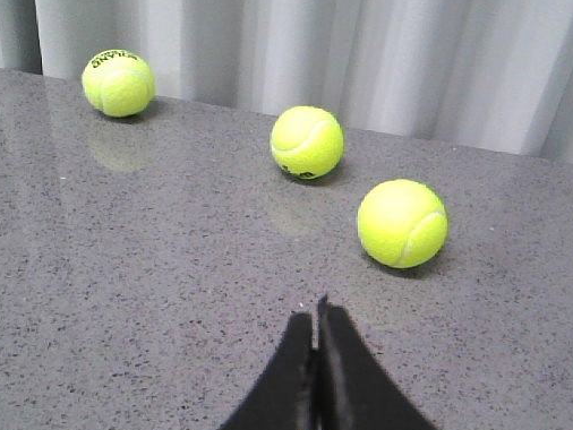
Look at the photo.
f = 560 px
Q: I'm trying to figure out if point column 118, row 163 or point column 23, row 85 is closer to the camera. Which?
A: Point column 118, row 163 sits closer.
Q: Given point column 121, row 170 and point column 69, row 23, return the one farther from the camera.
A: My answer is point column 69, row 23.
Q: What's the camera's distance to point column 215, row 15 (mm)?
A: Depth: 606 millimeters.
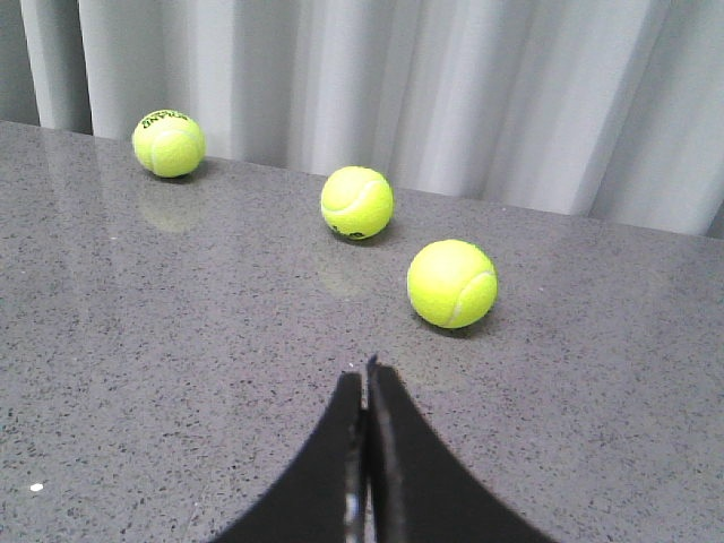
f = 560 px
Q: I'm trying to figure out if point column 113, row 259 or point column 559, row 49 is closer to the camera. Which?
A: Point column 113, row 259 sits closer.
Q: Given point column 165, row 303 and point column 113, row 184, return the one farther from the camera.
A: My answer is point column 113, row 184.
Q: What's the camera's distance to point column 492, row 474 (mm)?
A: Depth: 320 millimeters.
